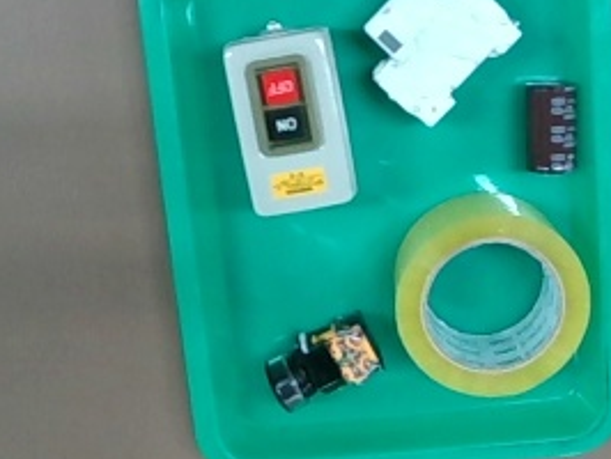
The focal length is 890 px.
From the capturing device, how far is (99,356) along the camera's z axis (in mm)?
577

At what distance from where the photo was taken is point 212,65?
52.0 cm

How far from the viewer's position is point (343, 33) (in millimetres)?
512

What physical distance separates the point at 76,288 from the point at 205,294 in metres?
0.09

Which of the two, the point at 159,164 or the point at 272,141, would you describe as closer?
the point at 272,141

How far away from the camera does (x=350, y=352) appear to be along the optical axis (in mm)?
537

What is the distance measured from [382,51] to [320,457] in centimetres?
25.0

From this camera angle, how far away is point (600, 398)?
0.54m

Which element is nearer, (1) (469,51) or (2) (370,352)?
(1) (469,51)

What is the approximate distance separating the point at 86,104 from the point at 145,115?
1.42 inches

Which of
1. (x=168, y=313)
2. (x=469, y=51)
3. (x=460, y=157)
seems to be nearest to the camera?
(x=469, y=51)

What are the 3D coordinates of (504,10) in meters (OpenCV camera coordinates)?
(0.108, -0.119, 0.471)

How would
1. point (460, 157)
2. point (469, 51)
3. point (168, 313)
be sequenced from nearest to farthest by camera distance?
point (469, 51)
point (460, 157)
point (168, 313)

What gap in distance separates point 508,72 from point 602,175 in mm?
81

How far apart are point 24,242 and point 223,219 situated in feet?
0.41

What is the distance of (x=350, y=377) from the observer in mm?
541

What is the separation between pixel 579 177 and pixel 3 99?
345 mm

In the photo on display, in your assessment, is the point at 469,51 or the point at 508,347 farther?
the point at 508,347

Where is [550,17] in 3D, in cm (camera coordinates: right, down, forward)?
(14.2, -12.4, 50.2)

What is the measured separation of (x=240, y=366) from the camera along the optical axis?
22.46 inches

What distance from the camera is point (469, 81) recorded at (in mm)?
516

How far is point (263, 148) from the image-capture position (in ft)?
1.58

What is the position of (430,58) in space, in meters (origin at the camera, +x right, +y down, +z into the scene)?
(0.069, -0.094, 0.480)
